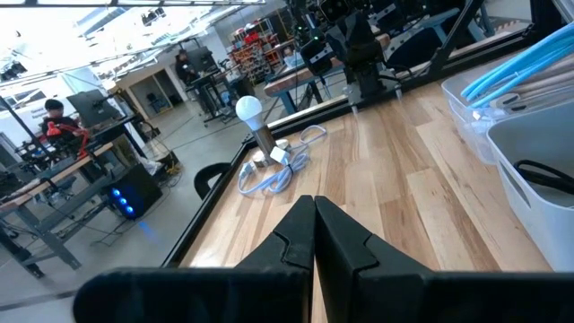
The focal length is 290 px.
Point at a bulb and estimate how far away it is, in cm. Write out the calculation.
Pixel: (247, 107)
Opposite edges: (239, 99), (264, 124)
Apparent span = sqrt((264 - 239)**2 + (124 - 99)**2) = 35 px
Actual span ~ 7.8 cm
Depth = focal length * actual span / apparent span = 290 * 7.8 / 35 = 64.6 cm
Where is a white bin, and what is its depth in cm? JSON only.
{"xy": [533, 137], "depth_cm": 27.6}
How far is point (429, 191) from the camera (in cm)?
36.1
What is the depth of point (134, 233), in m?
3.137
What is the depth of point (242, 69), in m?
5.509
